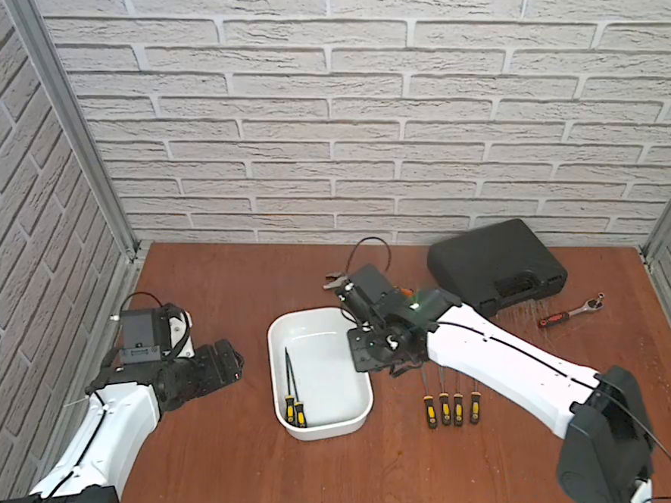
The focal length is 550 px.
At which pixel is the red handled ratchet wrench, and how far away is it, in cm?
(594, 304), 111.5 cm
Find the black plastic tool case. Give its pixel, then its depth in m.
(514, 264), 1.148 m
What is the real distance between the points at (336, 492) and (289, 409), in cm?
16.6
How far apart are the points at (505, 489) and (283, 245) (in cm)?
69.4
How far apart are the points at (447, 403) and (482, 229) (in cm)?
43.0
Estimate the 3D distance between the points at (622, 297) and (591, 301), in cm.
8.9
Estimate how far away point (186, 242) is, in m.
1.264
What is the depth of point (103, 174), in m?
1.100
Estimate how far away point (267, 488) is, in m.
0.892
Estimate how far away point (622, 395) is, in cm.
52.5
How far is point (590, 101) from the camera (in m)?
1.005
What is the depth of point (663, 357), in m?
1.057
